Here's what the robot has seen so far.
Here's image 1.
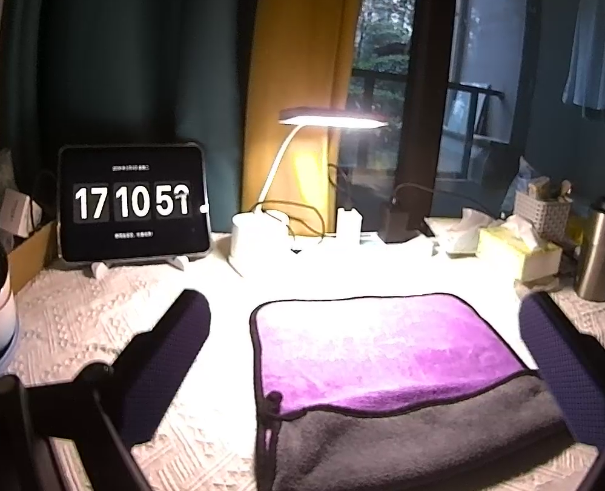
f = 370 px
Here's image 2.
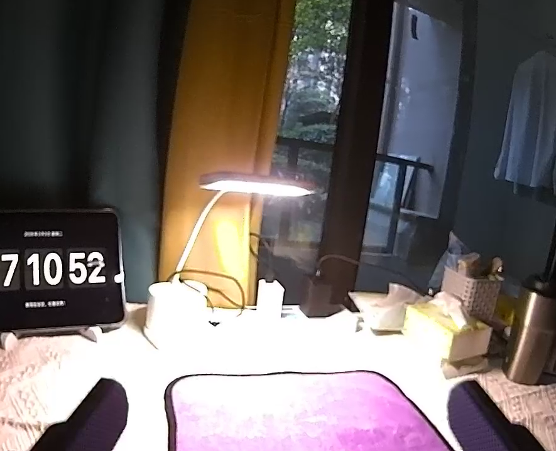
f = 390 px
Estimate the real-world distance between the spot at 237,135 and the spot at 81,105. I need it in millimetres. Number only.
248
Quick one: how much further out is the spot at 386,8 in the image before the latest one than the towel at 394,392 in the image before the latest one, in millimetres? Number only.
357
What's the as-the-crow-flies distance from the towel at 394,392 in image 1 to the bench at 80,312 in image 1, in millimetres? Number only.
382
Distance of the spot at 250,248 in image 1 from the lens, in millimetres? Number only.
571
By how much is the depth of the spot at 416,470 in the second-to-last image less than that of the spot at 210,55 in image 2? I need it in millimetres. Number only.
275
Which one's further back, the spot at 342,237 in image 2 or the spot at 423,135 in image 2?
spot at 423,135 in image 2
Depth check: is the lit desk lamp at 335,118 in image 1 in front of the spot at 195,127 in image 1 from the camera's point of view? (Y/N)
Y
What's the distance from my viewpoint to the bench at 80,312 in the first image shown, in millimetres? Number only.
413
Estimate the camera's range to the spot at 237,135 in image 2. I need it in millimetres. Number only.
570
